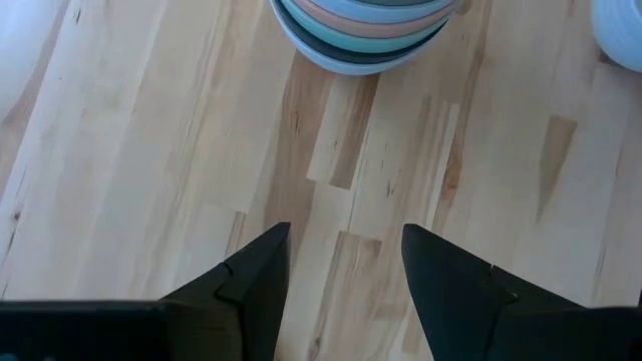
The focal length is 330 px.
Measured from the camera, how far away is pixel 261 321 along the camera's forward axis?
0.074m

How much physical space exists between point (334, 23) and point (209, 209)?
20.6cm

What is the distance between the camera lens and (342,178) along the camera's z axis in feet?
1.053

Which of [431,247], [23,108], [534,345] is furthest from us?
[23,108]

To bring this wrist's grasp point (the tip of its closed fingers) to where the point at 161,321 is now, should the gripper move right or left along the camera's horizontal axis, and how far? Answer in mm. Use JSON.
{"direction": "left", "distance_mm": 29}

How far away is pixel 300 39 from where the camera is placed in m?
0.234

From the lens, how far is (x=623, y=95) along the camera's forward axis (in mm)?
344

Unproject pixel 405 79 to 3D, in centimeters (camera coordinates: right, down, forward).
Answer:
(8.4, -10.6, 33.0)

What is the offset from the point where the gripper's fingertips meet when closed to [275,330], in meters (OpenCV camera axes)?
(-0.023, 0.020, -0.024)

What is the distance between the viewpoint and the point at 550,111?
338mm

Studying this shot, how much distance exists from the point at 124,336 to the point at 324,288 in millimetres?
292

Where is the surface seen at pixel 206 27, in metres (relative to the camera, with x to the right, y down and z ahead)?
(-0.116, -0.155, 0.321)

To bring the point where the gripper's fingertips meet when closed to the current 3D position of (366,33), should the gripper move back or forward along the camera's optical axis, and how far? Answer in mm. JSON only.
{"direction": "forward", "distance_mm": 79}

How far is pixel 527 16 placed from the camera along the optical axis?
0.342 m

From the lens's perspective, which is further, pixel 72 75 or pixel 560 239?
pixel 560 239

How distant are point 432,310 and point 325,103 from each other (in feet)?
0.874

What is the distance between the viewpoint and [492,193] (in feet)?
1.082

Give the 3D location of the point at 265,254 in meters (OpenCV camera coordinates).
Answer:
(-0.014, 0.018, 0.082)

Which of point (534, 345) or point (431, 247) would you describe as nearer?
point (534, 345)

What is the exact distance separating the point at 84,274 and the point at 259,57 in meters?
0.265

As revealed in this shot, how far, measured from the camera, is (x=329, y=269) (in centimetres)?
31.5

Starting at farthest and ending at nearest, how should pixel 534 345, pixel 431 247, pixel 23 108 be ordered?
pixel 23 108 → pixel 431 247 → pixel 534 345

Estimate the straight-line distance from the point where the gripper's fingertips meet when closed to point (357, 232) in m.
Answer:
0.213

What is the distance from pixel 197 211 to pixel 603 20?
16.75 inches

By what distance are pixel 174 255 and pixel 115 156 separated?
110 millimetres

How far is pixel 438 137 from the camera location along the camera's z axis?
0.329 m

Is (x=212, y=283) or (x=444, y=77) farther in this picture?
(x=444, y=77)
